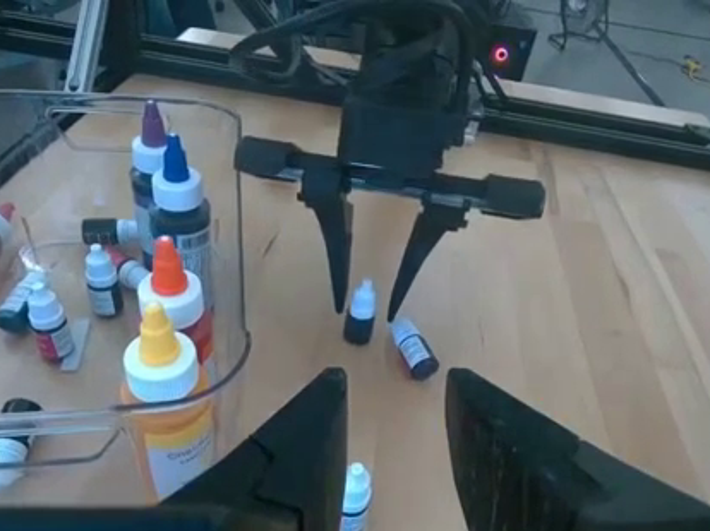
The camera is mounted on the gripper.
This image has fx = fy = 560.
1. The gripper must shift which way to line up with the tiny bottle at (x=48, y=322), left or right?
Left, judging by the image.
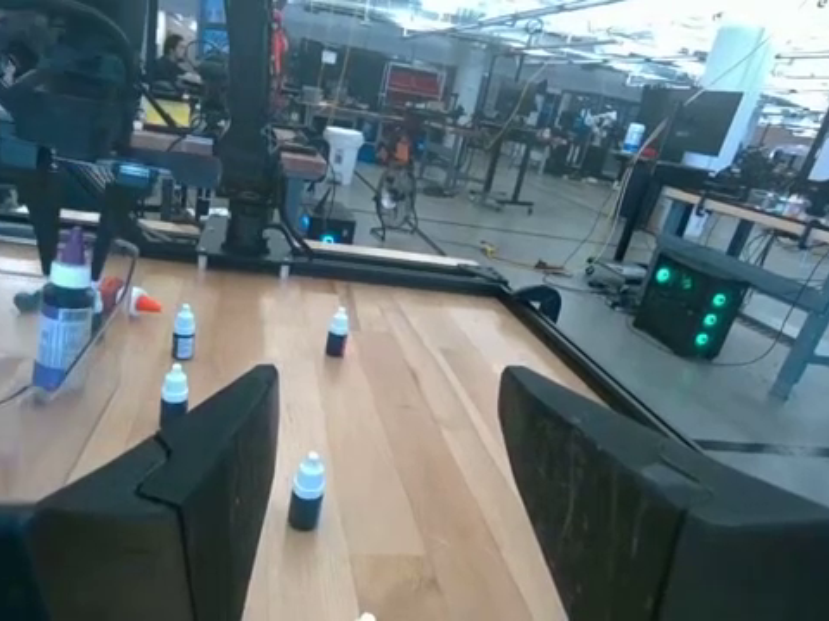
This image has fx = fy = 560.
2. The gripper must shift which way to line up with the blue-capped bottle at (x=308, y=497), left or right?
Left, judging by the image.
